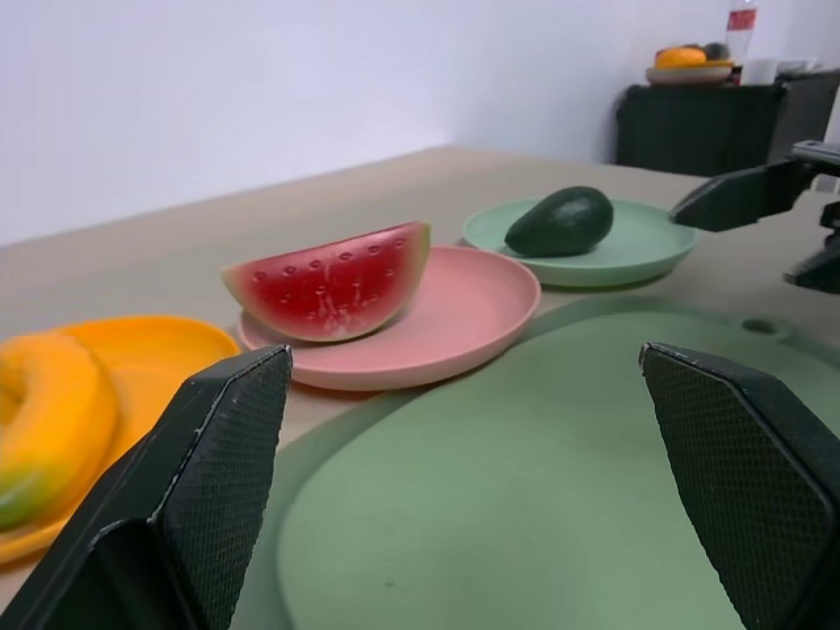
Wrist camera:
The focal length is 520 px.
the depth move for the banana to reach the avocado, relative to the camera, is farther
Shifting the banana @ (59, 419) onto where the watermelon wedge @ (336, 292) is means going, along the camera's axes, 11.0 centimetres right, 6.1 centimetres up and 9.0 centimetres forward.
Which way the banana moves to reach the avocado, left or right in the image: right.
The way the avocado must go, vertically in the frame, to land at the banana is down.
